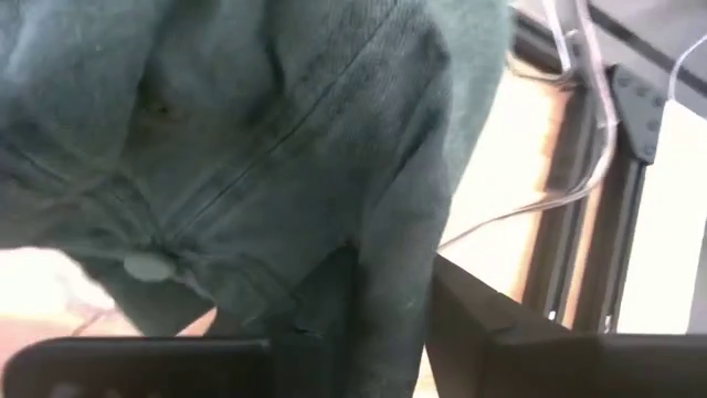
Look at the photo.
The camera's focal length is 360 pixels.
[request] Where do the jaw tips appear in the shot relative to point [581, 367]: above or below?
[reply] Above.
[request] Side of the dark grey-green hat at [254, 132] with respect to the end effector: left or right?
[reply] Left.
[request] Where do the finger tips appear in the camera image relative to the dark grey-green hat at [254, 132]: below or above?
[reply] Below.
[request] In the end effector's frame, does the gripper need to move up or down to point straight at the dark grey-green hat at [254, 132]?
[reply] Up.
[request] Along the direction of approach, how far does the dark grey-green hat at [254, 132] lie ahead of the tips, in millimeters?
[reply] ~7 mm.
